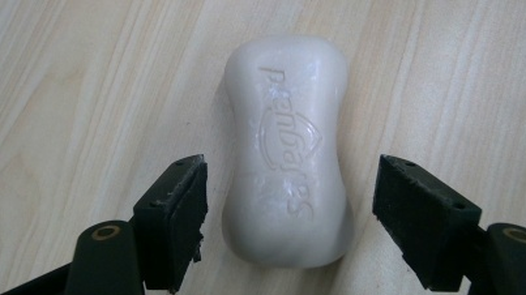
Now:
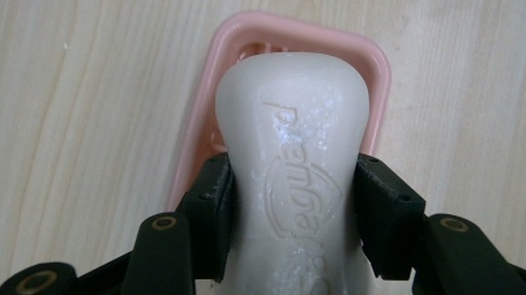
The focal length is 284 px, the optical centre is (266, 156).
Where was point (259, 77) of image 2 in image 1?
moved
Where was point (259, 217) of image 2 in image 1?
moved
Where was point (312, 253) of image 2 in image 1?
moved
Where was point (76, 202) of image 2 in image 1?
out of view
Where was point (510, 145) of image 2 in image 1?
out of view
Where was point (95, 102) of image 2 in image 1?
out of view
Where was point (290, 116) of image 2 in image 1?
moved
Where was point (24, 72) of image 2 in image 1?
out of view
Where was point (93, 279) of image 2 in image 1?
on the gripper
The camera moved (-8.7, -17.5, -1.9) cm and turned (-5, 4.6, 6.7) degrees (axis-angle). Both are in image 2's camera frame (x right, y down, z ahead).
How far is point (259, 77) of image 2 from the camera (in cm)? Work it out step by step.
Match in image 1: it moved, so can't triangulate
Estimated depth ≈ 8.2 cm
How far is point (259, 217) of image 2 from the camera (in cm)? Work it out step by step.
Match in image 1: it moved, so can't triangulate
Estimated depth ≈ 8.0 cm
